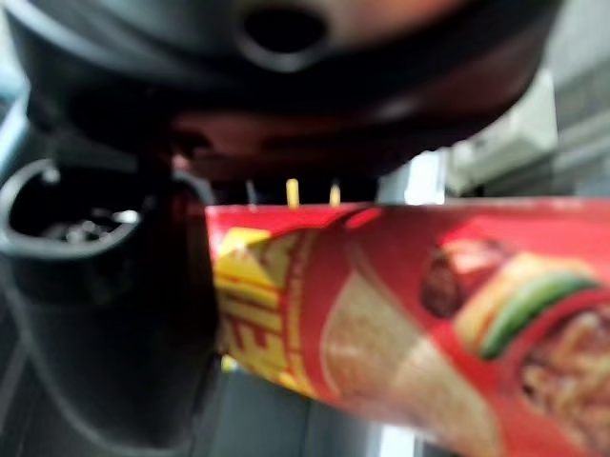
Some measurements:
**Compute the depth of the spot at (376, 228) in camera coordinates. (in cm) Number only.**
7.1

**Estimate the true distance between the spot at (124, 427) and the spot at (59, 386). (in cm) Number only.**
1.9

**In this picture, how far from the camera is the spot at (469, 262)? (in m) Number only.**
0.060

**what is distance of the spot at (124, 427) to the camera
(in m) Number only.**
0.074

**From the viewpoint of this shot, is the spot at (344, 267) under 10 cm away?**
Yes

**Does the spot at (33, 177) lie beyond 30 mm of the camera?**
Yes

